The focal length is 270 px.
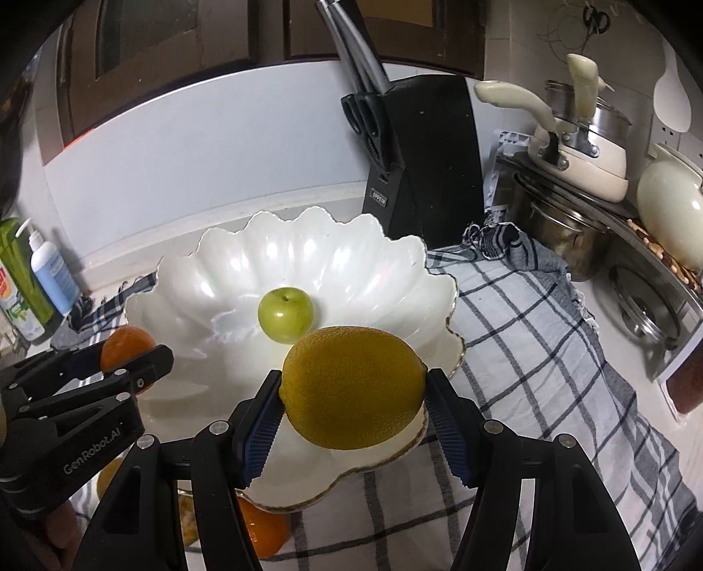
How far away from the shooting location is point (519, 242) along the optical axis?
0.305m

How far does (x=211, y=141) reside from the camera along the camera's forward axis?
0.271 metres

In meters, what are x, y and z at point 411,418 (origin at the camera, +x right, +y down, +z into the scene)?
(0.023, 0.047, 0.102)

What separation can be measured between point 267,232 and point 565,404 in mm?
356

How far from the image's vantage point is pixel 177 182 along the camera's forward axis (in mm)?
288

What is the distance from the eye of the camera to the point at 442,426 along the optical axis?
0.086m

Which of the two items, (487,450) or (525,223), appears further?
(525,223)

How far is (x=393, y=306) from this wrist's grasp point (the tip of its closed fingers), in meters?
0.127

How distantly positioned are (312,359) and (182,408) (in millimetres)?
155

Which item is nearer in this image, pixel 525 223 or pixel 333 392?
pixel 333 392

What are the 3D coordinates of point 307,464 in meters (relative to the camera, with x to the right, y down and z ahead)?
(-0.030, 0.100, 0.144)

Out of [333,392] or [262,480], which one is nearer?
[333,392]

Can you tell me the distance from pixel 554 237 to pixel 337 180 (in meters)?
0.320

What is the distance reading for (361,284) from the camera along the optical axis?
0.270 metres

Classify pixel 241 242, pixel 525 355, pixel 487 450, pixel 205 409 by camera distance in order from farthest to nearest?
pixel 241 242 → pixel 525 355 → pixel 205 409 → pixel 487 450

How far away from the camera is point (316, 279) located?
285 millimetres

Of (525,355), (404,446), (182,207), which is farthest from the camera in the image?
(182,207)

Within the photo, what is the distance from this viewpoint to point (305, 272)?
0.288m

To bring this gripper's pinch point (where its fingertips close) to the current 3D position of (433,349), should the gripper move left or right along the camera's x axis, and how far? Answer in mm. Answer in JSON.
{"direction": "right", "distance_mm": 52}

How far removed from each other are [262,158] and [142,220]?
0.675 feet

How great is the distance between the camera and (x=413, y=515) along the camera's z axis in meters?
0.137

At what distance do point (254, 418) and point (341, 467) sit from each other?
7.3 centimetres

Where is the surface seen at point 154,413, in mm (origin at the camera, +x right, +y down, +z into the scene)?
(-145, 80, 144)

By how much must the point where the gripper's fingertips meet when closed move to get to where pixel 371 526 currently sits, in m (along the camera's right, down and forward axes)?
(0.009, 0.111, 0.004)

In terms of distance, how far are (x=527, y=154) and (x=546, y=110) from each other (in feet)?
0.449

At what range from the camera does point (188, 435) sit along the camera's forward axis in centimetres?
14.9

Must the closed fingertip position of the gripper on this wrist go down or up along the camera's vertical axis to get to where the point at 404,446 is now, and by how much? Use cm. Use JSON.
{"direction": "down", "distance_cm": 3.1}
